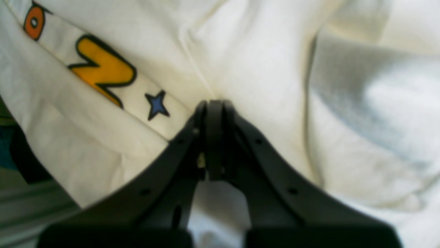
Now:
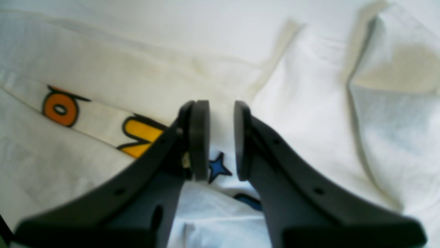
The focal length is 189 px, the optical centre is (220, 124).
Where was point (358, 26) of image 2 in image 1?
out of view
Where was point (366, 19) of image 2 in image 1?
out of view
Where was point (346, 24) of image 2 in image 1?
out of view
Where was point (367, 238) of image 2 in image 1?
on the gripper
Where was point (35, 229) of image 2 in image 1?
on the gripper
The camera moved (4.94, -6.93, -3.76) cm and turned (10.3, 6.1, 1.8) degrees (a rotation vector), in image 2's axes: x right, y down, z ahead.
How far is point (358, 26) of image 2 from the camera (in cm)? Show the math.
In image 1: out of view, so can't triangulate
Depth by eye ≈ 15.5 cm
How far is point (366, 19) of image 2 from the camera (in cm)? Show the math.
In image 1: out of view, so can't triangulate
Depth by eye ≈ 15.5 cm
